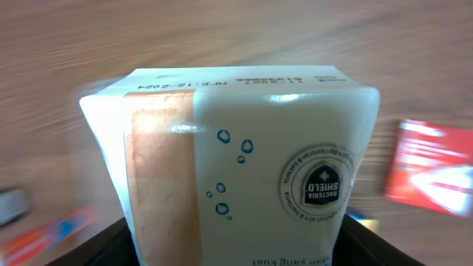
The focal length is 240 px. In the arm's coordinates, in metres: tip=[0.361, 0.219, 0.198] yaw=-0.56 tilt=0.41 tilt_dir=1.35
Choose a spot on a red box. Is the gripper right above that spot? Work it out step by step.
Red box: at (431, 174)
Going straight down, the gripper lands at: (233, 220)
Offset right in the image: about 0.179 m
Offset up in the image: about -0.014 m (measured in the arm's xy plane; from this camera angle, the point appears above the landing spot)
Image right, in the arm's axes = (cos(yaw), sin(yaw)) = (cos(-0.56), sin(-0.56)) = (0.847, -0.531)
Image up, in the arm's axes = (-sin(yaw), cos(yaw)) = (0.531, 0.847)
Move = offset right * image right + offset up * image up = 0.179 * (0.847, -0.531) + (-0.014) * (0.531, 0.847) = (0.144, -0.107) m
Target = tip + move = (0.361, 0.219) + (0.144, -0.107) = (0.505, 0.112) m
Length of the move = sqrt(0.144^2 + (-0.107)^2) = 0.179 m
Lined up (within 0.02 m)? 0.179 >= 0.02, so no
